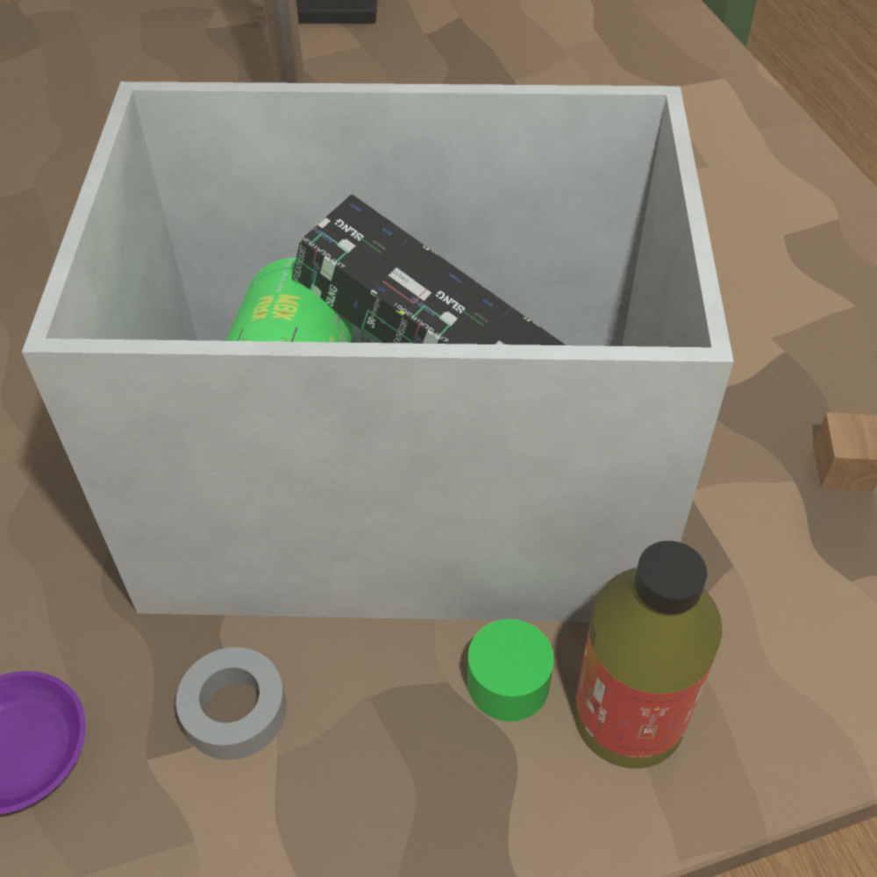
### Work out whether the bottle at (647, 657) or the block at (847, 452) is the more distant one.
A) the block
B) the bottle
A)

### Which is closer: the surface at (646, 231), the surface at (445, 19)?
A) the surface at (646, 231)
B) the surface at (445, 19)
A)

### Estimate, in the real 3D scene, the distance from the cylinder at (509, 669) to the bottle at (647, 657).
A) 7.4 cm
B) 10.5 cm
B)

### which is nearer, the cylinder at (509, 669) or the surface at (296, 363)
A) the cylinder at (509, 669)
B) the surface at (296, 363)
B)

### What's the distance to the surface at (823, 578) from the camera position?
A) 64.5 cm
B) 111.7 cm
A)

